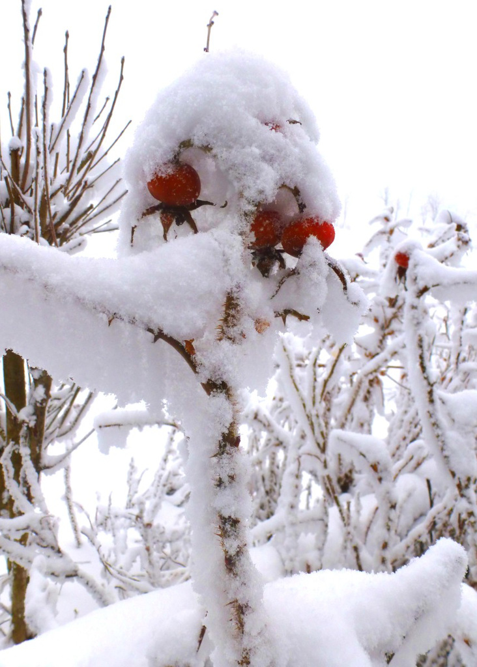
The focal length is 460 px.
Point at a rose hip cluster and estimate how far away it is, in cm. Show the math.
Pixel: (262, 223)
Endpoints: (147, 184), (325, 249)
Size in pixels = sqrt((325 - 147)**2 + (249 - 184)**2) = 189 px
Actual size ~ 8.6 cm
Depth = focal length * actual size / size in pixels = 460 * 8.6 / 189 = 20.9 cm
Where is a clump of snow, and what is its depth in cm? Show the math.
Pixel: (230, 144)
Endpoints: (126, 161), (316, 131)
Size in pixels = sqrt((316 - 126)**2 + (161 - 131)**2) = 192 px
Actual size ~ 8.7 cm
Depth = focal length * actual size / size in pixels = 460 * 8.7 / 192 = 20.8 cm
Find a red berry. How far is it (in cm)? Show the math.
Pixel: (175, 184)
Endpoints: (147, 185), (199, 184)
Size in pixels = sqrt((199 - 147)**2 + (185 - 184)**2) = 52 px
Actual size ~ 2.2 cm
Depth = focal length * actual size / size in pixels = 460 * 2.2 / 52 = 19.5 cm
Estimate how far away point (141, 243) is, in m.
0.226
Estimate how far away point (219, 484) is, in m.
0.177
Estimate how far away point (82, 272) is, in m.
0.173
